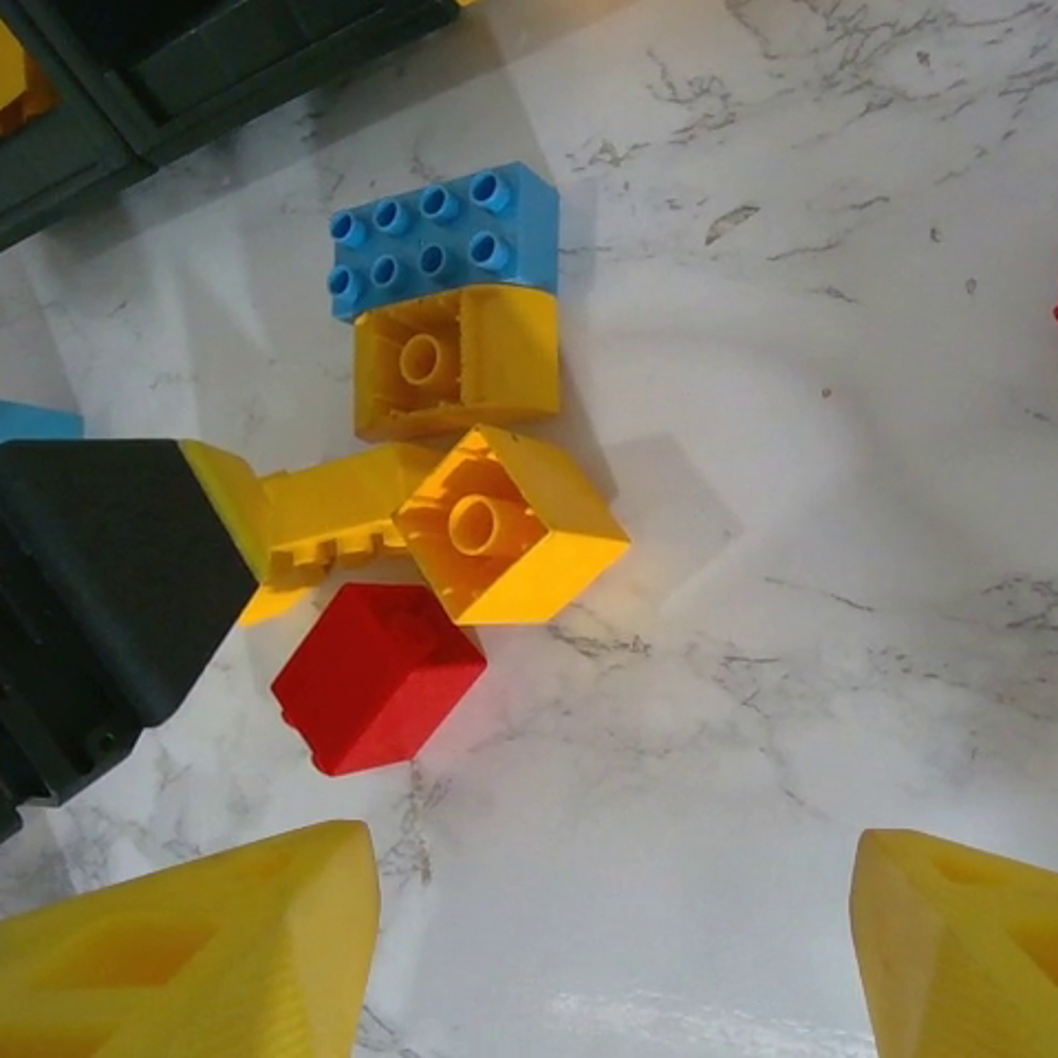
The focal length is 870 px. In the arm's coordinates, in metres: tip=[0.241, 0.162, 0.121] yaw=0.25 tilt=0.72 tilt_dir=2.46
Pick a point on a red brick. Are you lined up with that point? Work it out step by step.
Red brick: pixel (378, 675)
Where the gripper would land if it went straight down: (850, 758)
Offset right in the picture: about -0.105 m
Offset up in the picture: about 0.017 m
Picture right, in the arm's axes = (cos(yaw), sin(yaw)) = (cos(0.25), sin(0.25)) = (0.969, 0.247)
Picture up, in the arm's axes = (-sin(yaw), cos(yaw)) = (-0.247, 0.969)
Move = offset right * picture right + offset up * picture up = -0.105 * (0.969, 0.247) + 0.017 * (-0.247, 0.969) = (-0.106, -0.009) m
Target = tip + move = (0.241, 0.162) + (-0.106, -0.009) = (0.135, 0.153) m
Length of the move = sqrt((-0.106)^2 + (-0.009)^2) = 0.106 m
Lined up (within 0.02 m)? 0.106 >= 0.02, so no
